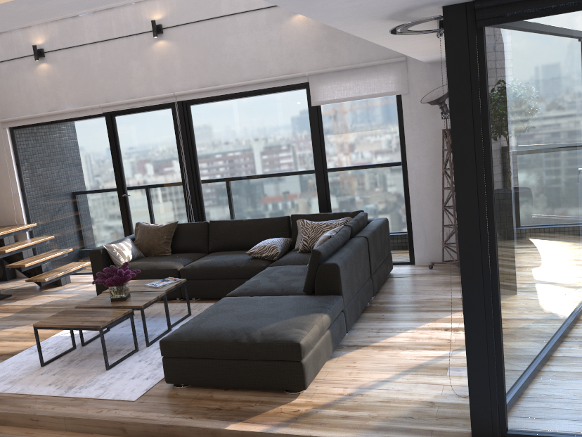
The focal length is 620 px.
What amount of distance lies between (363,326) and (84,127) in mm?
4752

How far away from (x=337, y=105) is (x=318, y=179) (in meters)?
0.82

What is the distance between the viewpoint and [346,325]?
4.70 metres

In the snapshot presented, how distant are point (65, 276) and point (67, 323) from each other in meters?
3.27

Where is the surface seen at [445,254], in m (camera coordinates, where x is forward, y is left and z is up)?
(6.55, -1.61, -0.38)

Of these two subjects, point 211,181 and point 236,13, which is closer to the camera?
point 236,13

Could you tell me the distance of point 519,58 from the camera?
2.76 meters

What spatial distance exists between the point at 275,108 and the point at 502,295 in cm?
447

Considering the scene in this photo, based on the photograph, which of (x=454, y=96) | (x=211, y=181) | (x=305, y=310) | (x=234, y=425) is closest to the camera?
(x=454, y=96)

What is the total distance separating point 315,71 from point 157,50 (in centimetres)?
194

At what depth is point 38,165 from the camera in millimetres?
8171

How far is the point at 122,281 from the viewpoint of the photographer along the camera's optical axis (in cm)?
513

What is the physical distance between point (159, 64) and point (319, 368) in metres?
4.58

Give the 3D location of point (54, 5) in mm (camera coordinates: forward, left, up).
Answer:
(2569, 977, 876)

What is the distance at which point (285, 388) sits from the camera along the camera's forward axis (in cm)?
380

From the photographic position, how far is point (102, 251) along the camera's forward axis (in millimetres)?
6528

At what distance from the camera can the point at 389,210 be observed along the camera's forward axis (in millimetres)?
6750

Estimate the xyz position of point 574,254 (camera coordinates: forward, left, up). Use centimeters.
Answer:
(282, -126, -16)

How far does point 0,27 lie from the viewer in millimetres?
2850

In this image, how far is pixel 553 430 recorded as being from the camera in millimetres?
2988

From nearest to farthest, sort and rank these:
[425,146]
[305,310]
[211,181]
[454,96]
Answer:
[454,96], [305,310], [425,146], [211,181]

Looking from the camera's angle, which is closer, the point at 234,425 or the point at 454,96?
the point at 454,96

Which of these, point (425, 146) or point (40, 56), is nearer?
point (425, 146)
